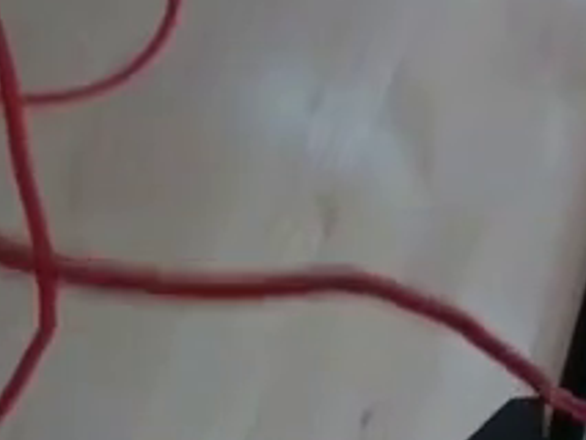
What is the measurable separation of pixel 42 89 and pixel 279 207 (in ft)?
0.255

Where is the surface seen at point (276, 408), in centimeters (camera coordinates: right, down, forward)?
(-0.4, 5.4, 26.3)

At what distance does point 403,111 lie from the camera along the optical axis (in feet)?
0.997

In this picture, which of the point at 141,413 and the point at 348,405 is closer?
the point at 141,413

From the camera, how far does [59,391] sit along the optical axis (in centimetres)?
20.7

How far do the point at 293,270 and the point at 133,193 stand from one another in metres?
0.061

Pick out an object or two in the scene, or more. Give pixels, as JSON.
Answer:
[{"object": "cord", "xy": [37, 257]}]

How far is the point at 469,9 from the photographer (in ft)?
1.091

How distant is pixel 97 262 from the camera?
0.696ft

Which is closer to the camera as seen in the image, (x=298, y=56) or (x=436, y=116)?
(x=298, y=56)

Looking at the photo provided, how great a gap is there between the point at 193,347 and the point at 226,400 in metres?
0.020

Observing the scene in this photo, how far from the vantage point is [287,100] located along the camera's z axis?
257 millimetres

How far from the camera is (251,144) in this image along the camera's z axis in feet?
0.812

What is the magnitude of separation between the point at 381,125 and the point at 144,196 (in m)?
0.099

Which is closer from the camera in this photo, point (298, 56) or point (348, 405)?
point (298, 56)

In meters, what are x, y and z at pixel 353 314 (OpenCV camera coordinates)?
(0.020, 0.030, 0.289)

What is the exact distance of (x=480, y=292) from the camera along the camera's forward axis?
0.359 meters

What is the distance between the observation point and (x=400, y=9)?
29.8 cm
